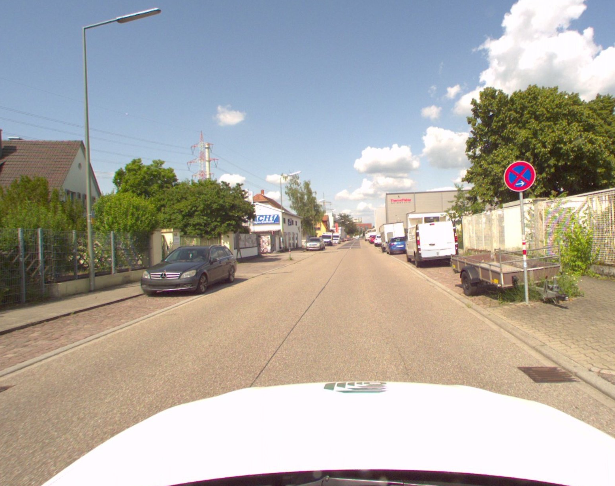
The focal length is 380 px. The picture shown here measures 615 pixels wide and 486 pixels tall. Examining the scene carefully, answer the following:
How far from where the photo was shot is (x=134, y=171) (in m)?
30.4

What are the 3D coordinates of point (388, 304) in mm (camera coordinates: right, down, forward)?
(1850, 1348, 8421)

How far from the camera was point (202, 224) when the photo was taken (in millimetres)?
26067

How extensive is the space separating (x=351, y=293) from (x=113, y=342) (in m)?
5.51

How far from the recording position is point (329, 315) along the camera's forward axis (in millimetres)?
7474

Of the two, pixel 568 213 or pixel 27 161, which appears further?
pixel 27 161

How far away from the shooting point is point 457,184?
34200 millimetres

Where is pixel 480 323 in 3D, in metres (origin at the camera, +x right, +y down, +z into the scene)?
(3.07, 1.39, 6.47)

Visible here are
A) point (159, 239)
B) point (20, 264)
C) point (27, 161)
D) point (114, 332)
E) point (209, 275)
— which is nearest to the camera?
point (114, 332)

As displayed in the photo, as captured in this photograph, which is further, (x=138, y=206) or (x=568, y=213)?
(x=138, y=206)

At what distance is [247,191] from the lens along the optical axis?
28970 millimetres

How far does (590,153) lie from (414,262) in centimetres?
1429

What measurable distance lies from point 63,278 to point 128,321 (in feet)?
16.6

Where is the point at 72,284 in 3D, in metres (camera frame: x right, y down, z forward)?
(-6.94, 1.21, 12.40)

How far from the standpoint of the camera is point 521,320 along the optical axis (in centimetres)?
616

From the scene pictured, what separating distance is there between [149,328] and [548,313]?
7265 mm

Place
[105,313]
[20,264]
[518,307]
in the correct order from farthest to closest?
[20,264]
[105,313]
[518,307]

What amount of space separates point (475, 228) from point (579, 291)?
13438mm

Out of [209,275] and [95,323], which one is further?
[209,275]

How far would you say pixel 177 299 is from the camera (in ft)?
36.5

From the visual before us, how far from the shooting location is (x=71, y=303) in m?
10.6

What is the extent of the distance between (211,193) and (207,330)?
2060cm

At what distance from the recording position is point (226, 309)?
8966 mm
